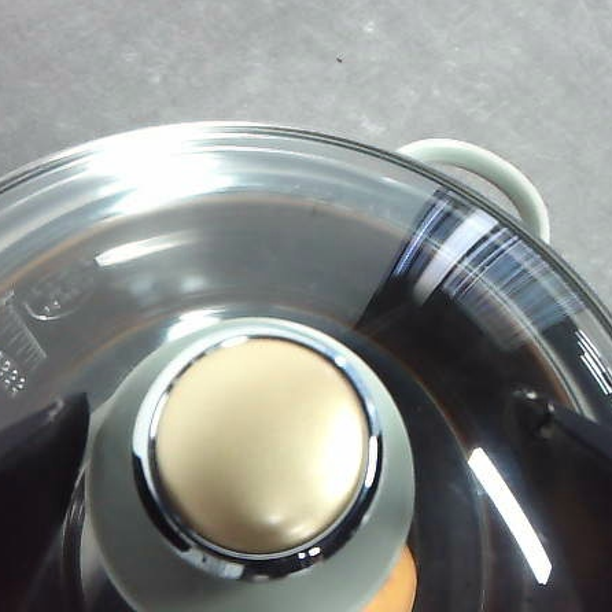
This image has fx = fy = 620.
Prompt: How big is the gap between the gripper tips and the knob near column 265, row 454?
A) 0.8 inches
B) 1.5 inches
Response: A)

